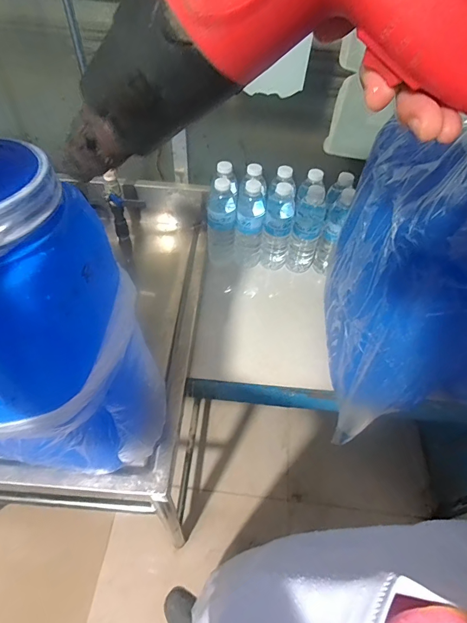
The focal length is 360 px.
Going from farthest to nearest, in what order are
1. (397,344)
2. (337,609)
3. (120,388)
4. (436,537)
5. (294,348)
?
(294,348) → (397,344) → (120,388) → (436,537) → (337,609)

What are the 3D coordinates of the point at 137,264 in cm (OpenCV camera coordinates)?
(-23.8, -11.6, 90.3)

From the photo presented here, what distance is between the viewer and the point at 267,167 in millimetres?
798

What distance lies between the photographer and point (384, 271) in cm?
45.8

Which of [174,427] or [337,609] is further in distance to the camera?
[174,427]

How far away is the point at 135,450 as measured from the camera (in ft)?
1.642

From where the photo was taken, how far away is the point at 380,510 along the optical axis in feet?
4.526

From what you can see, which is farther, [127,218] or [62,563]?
[62,563]

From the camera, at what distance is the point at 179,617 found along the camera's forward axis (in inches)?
41.96

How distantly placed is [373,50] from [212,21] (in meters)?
0.071

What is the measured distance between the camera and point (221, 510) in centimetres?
128.4

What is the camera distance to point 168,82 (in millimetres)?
173

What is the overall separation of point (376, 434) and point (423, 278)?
1.200 meters

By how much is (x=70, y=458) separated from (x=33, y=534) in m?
1.200

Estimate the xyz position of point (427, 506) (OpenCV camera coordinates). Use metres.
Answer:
(0.732, 0.736, 1.375)

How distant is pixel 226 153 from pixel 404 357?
0.557m

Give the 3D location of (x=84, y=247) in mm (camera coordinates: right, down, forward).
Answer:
(-129, -55, 316)

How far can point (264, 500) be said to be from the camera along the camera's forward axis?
4.366 ft

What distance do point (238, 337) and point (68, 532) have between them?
3.817ft

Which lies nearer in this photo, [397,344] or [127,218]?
[397,344]

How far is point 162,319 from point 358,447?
3.294 ft

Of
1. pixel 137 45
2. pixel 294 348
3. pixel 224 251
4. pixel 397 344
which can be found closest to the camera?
pixel 137 45

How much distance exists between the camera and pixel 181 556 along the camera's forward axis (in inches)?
47.77
